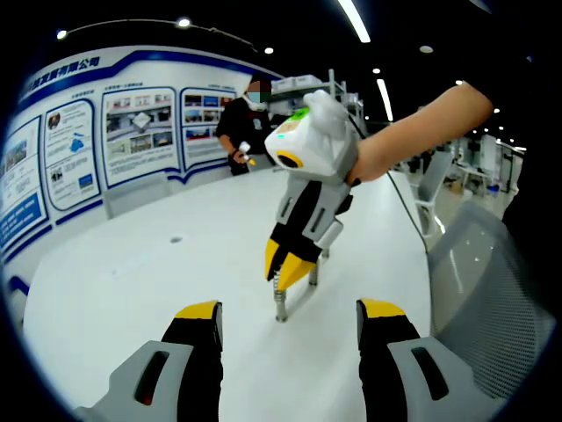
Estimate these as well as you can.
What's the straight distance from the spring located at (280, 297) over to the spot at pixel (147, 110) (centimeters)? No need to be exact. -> 232 centimeters
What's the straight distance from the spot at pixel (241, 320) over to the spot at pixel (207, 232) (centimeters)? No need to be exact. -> 33 centimeters
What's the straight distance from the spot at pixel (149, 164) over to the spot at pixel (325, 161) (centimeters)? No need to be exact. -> 223 centimeters
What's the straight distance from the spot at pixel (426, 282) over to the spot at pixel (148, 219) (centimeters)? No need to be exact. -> 91 centimeters
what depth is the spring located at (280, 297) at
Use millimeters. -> 216 millimeters
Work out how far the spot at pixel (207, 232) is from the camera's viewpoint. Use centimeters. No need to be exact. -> 50 centimeters
